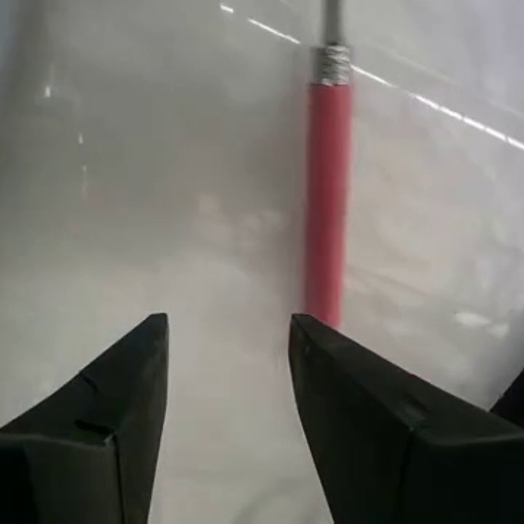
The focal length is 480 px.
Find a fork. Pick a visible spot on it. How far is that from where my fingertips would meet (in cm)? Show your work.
Where the fingertips would meet: at (241, 340), depth ≈ 10.9 cm
Fork: at (325, 204), depth ≈ 12.8 cm
Forward = object depth - fingertip depth = 12.8 - 10.9 = 1.9 cm
Right of the fingertips ≈ 2.4 cm
Down from the fingertips ≈ -3.3 cm
Distance = sqrt(forward^2 + right^2 + down^2) = sqrt(1.9^2 + 2.4^2 + (-3.3)^2) = 4.5 cm
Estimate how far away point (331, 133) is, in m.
0.120
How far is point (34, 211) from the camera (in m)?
0.130
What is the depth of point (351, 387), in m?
0.075
